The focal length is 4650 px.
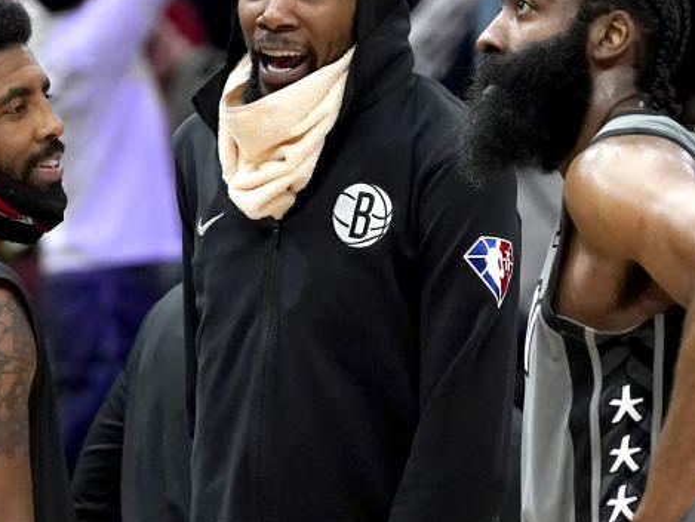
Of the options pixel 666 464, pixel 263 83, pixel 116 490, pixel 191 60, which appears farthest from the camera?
pixel 191 60

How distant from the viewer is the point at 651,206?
697 cm

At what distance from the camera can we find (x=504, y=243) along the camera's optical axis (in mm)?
7937

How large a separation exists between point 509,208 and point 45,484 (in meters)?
0.93

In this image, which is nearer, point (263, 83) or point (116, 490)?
point (263, 83)

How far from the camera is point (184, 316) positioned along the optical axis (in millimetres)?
8688

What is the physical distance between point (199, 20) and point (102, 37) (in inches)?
221

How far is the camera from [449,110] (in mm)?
8149

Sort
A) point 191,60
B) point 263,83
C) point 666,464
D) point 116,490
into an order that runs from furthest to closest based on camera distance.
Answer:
point 191,60 > point 116,490 > point 263,83 > point 666,464

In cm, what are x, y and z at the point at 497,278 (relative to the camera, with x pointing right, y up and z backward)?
(25, -3, -783)

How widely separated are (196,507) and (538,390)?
0.87 metres

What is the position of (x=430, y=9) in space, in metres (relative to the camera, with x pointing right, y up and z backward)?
(0.26, 0.79, -14.64)

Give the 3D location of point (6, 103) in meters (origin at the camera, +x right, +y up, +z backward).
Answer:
(-0.61, 0.28, -8.30)

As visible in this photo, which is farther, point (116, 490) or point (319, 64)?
point (116, 490)

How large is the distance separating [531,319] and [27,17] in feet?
4.46

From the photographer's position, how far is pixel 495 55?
25.6 ft

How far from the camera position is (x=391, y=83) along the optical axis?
8126 mm

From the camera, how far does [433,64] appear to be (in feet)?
48.1

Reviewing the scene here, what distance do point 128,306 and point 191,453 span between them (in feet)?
24.9

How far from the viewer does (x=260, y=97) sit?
8236 mm

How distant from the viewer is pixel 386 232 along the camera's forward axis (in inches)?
310

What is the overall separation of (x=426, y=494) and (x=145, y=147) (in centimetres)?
911

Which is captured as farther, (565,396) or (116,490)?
(116,490)
